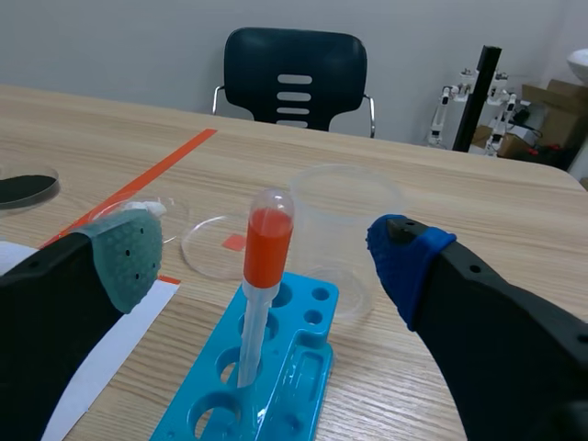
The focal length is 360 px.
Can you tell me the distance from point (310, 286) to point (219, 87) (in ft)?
3.52

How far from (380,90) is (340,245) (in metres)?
1.46

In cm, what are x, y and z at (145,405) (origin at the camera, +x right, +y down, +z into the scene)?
(-8.8, 10.7, 20.3)

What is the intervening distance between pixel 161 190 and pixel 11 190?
5.97 inches

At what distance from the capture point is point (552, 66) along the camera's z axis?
5.764 feet

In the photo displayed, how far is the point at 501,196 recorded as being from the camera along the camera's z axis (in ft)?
1.47

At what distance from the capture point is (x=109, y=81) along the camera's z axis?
111.1cm

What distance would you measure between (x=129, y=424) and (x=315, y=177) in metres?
0.19

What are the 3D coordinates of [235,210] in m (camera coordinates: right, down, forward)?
(-0.067, -0.008, 0.378)

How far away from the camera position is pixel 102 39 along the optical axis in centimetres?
104.2

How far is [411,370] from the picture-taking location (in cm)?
23.5

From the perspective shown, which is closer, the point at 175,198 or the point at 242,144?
the point at 175,198

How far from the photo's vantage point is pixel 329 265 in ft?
0.83

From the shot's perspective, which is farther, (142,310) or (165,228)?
(165,228)

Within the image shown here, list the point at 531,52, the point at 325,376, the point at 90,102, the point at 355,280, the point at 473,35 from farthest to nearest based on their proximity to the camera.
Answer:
the point at 531,52 → the point at 473,35 → the point at 90,102 → the point at 355,280 → the point at 325,376

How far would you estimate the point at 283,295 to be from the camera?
189 millimetres

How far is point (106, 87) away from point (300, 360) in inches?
47.02

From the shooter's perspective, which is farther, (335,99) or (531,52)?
(531,52)

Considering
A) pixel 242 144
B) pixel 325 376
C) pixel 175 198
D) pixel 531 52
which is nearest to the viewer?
pixel 325 376

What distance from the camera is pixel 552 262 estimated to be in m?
0.34

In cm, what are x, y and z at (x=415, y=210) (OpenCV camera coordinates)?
(13.0, -0.8, 40.4)

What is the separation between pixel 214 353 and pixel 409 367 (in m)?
0.14

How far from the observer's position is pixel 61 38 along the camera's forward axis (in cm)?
100.7
